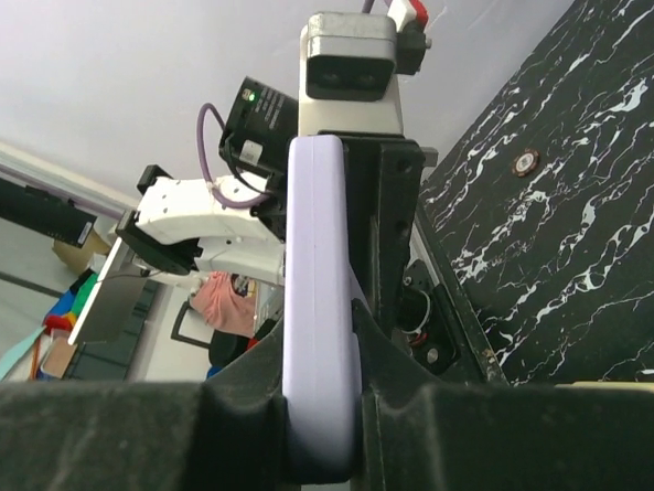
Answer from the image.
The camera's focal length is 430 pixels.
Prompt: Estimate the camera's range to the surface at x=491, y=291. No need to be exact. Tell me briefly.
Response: Maybe 53 centimetres.

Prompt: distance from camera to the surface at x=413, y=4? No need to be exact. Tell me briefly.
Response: Approximately 21 centimetres.

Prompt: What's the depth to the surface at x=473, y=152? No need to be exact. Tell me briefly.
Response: Approximately 69 centimetres.

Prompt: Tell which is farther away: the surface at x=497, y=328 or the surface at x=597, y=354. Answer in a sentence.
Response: I think the surface at x=497, y=328.

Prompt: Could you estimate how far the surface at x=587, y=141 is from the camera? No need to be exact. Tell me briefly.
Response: 50 centimetres, roughly.

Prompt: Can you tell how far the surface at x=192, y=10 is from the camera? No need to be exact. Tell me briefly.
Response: About 64 centimetres from the camera.

